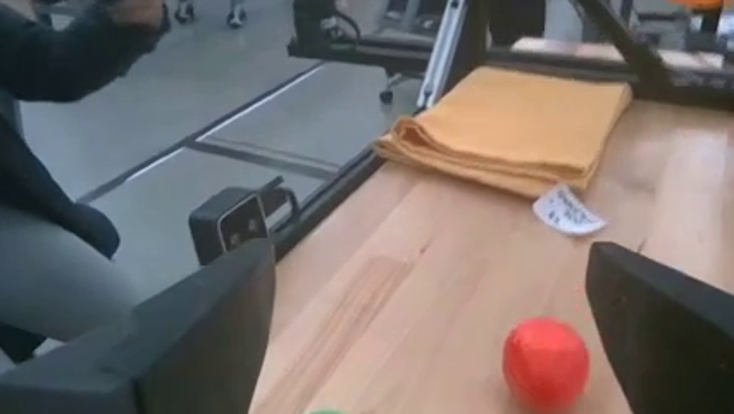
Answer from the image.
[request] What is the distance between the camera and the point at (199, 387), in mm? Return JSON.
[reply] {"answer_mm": 75}
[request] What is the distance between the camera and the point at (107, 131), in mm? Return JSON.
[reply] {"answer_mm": 2909}
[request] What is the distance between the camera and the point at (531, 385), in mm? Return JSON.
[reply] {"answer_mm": 271}
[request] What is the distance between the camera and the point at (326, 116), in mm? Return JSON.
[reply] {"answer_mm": 2898}
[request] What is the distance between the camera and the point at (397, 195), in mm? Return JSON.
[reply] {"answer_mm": 478}
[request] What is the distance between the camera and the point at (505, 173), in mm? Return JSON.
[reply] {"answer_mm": 466}
